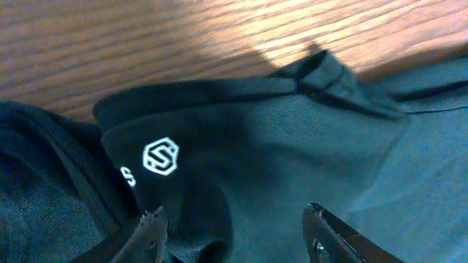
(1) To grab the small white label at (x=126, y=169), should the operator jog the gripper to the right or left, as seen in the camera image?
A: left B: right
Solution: A
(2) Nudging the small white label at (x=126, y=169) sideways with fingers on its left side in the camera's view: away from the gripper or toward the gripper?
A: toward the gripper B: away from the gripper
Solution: A
